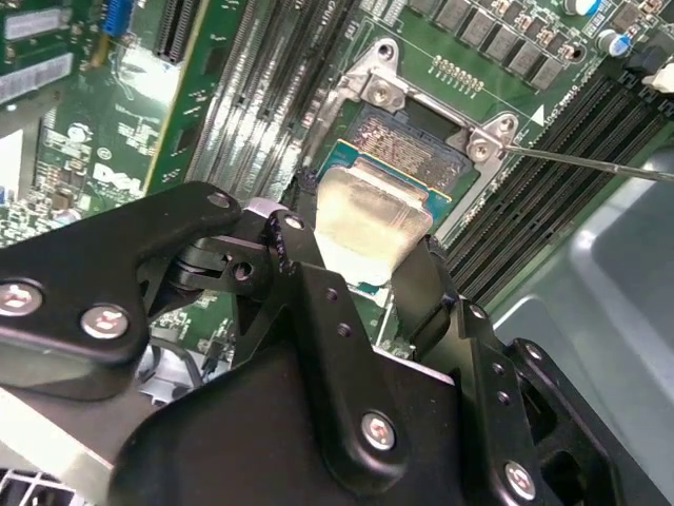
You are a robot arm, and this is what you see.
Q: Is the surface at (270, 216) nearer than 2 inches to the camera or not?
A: No
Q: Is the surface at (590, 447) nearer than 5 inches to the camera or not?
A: Yes
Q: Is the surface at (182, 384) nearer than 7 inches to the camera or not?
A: No
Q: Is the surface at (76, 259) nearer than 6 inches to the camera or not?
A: Yes
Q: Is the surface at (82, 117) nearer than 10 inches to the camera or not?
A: Yes
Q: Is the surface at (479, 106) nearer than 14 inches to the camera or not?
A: Yes
